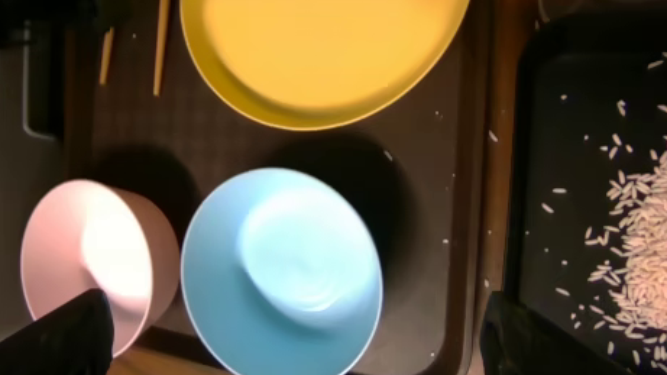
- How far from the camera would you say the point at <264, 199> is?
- 29.0 centimetres.
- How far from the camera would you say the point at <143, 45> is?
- 33.4 centimetres.
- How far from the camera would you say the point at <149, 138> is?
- 33.6 centimetres.
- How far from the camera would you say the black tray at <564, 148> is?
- 25.6 centimetres.
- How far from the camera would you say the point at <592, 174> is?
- 25.2 centimetres.
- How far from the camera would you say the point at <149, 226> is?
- 29.6 centimetres.
